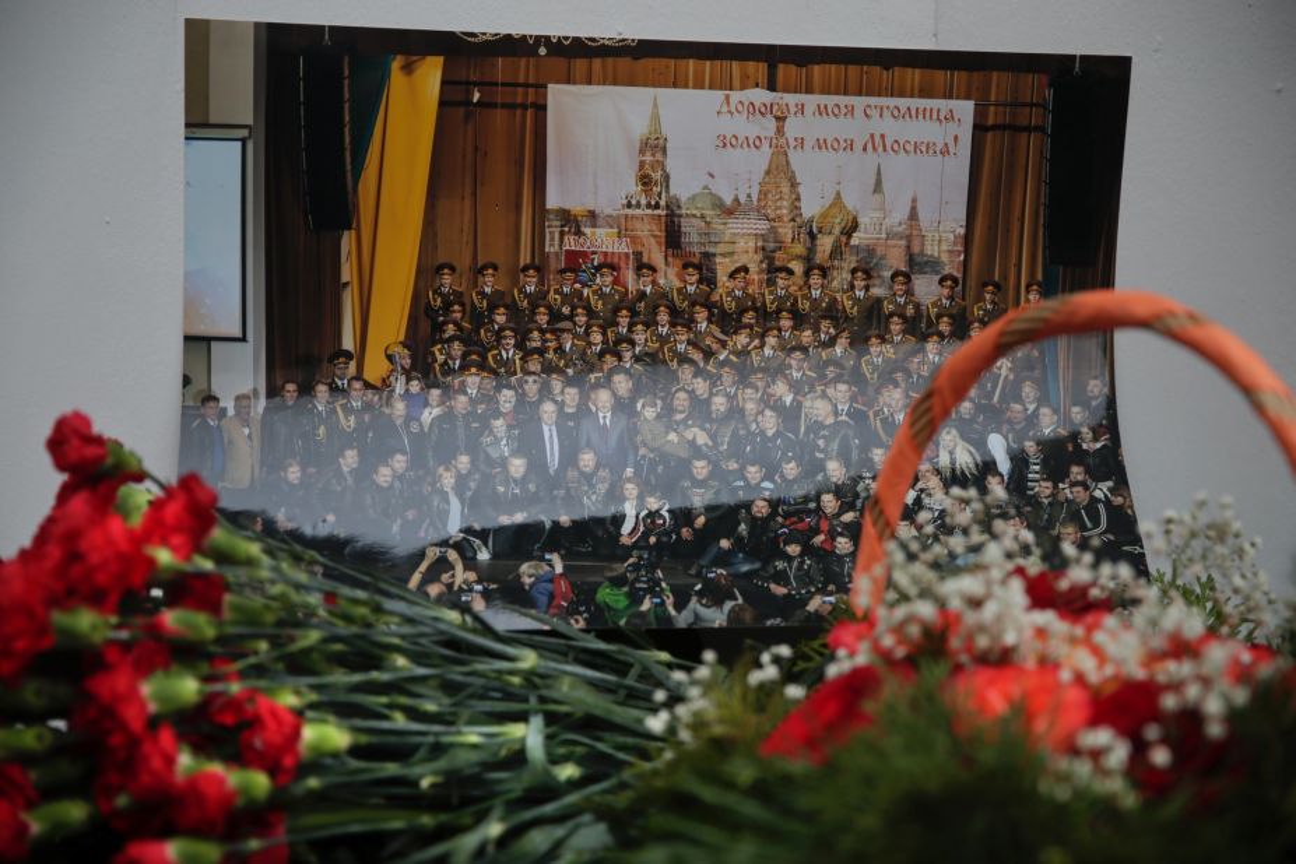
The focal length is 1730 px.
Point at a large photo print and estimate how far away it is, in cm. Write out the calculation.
Location: (656, 327)
Edge pixels: (188, 348), (1103, 341)
Size in the image = √((1103 - 188)² + (348 - 341)²) = 915 px
Real size ≈ 28.8 cm
Depth = focal length · real size / size in the image = 1730 · 28.8 / 915 = 54.5 cm
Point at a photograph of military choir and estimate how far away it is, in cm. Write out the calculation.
Location: (673, 436)
Edge pixels: (190, 436), (1113, 436)
Size in the image = 1113 - 190 = 923 px
Real size ≈ 29.2 cm
Depth = focal length · real size / size in the image = 1730 · 29.2 / 923 = 54.7 cm
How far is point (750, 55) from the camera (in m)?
0.545
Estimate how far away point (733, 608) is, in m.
0.541
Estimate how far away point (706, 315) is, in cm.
54.7
